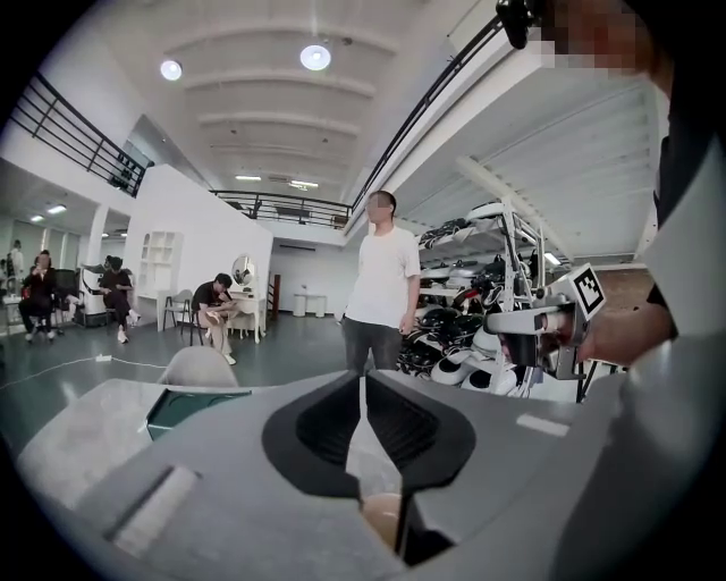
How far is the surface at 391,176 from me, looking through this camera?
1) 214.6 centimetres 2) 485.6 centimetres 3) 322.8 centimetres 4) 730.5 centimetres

1)

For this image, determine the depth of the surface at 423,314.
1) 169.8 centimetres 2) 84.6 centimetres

1)

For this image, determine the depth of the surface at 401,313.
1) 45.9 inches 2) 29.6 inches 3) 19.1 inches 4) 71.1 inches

1)

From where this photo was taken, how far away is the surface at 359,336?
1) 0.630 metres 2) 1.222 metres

2)

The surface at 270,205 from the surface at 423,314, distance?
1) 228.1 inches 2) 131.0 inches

1)

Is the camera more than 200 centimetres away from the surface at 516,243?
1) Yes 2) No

2)

